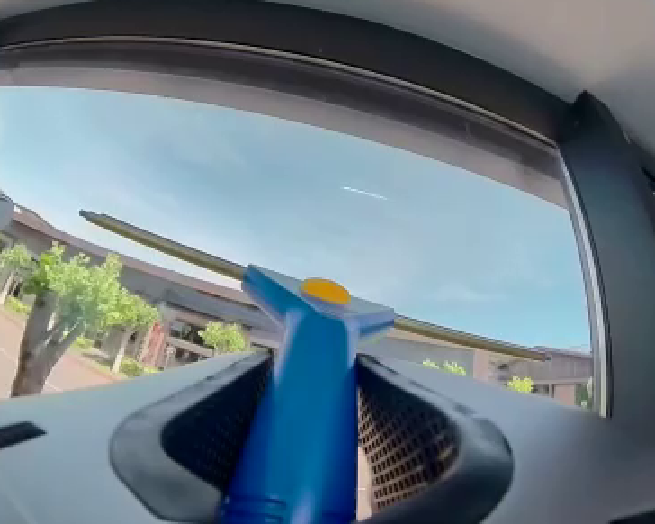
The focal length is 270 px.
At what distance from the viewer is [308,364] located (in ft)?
0.30

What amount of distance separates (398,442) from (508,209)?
576mm

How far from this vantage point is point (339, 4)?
0.34 metres

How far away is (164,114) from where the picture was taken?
0.52 meters

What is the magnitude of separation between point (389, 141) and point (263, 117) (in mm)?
276

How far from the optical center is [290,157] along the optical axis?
510 mm

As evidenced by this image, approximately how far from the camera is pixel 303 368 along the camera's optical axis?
0.09 metres

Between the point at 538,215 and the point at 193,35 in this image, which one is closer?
the point at 193,35

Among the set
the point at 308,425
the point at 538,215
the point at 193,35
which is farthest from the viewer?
the point at 538,215

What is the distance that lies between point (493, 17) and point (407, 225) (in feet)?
1.32

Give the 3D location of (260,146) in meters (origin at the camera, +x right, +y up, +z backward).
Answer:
(-0.139, 0.235, -0.511)

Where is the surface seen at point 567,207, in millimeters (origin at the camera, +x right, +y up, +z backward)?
(482, 92, -434)

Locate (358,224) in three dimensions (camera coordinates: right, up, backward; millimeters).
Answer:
(59, 69, -497)

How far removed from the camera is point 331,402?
8.0 cm

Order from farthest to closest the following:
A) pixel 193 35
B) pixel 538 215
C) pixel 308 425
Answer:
pixel 538 215 → pixel 193 35 → pixel 308 425

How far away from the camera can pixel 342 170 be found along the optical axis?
50.9 cm

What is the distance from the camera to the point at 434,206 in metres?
0.50

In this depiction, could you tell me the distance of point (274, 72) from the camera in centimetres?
44.2

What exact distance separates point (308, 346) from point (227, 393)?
35mm

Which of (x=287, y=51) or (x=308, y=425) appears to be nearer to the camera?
(x=308, y=425)

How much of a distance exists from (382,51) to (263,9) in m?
0.23

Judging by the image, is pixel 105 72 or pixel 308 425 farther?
pixel 105 72

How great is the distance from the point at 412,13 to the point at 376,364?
522 mm
